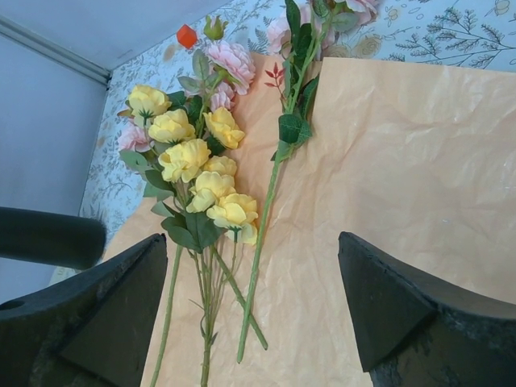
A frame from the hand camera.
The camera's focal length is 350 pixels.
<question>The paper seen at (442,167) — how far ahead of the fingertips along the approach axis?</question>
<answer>about 10.8 cm</answer>
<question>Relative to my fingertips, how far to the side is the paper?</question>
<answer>right 14.6 cm</answer>
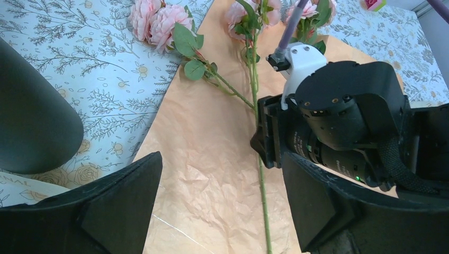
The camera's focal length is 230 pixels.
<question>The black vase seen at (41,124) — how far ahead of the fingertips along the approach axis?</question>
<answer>about 5.4 cm</answer>
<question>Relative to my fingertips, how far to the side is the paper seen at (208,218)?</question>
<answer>left 2.2 cm</answer>
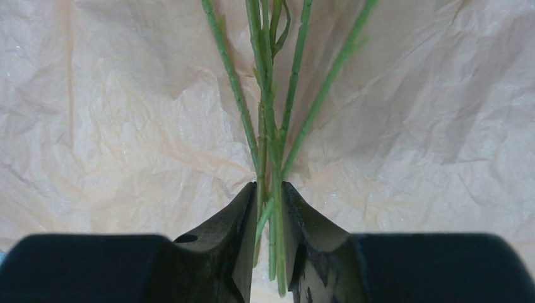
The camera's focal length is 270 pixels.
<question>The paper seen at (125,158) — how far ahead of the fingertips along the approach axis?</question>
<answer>about 6.4 cm</answer>
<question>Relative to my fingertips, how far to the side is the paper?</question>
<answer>left 12.3 cm</answer>
